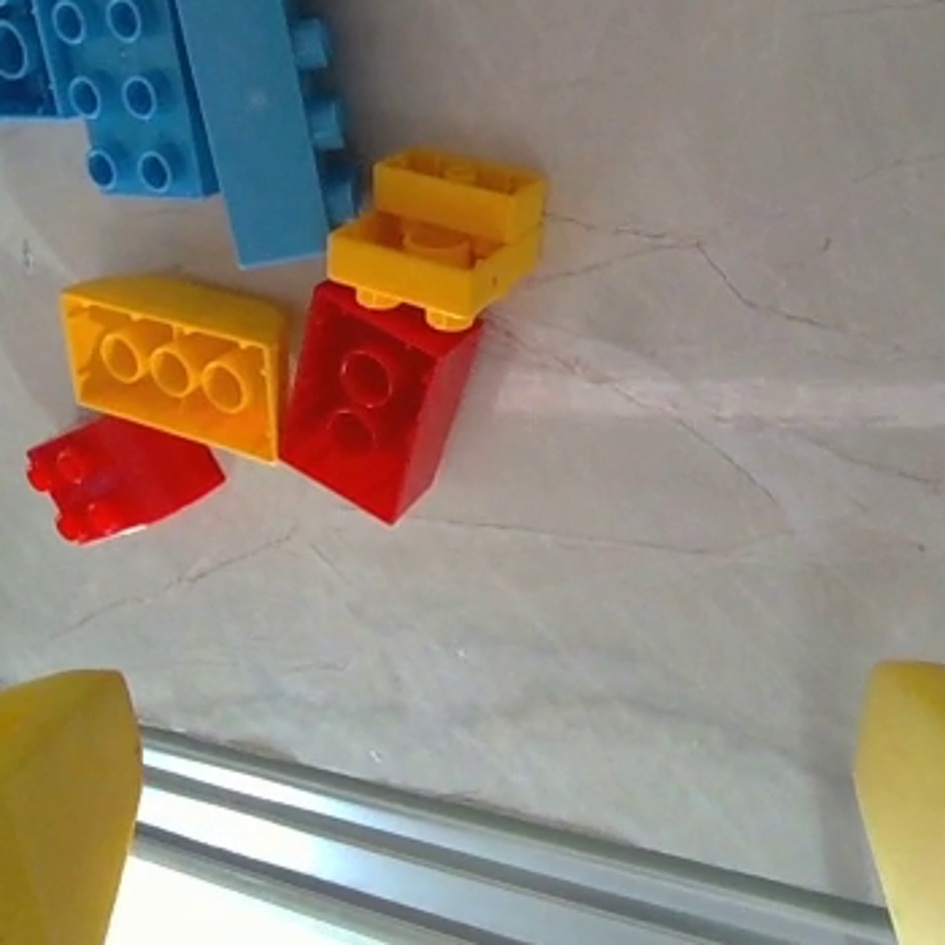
**Question:** Putting the yellow brick at (x=174, y=365) and the red brick at (x=382, y=400) in a lunchbox without changing their sideways order in the image, on which side does the yellow brick at (x=174, y=365) end up: left or right?
**Answer:** Left

**Question:** To help someone find the yellow brick at (x=174, y=365), should I tell them to look right of the red brick at (x=382, y=400) in the image?
**Answer:** No

